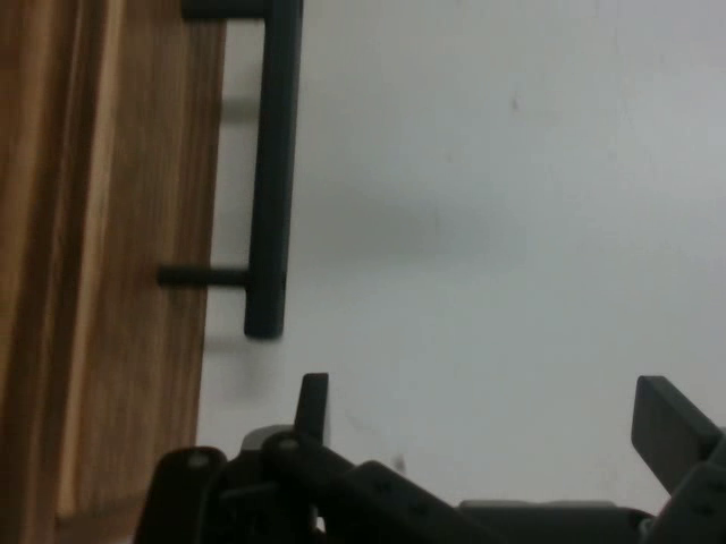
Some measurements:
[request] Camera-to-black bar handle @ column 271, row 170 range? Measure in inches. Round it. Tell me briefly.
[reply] It's about 12 inches away.
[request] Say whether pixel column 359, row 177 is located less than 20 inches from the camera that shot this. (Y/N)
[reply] Y
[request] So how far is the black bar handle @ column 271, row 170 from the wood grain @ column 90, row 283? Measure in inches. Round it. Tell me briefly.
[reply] They're about 4 inches apart.
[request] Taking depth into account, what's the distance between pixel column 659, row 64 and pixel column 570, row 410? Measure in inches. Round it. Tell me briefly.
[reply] It comes to 7 inches.
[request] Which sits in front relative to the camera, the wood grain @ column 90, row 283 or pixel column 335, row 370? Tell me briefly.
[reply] The wood grain @ column 90, row 283.
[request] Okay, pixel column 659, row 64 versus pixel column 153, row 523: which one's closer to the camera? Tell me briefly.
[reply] Looks like pixel column 153, row 523.
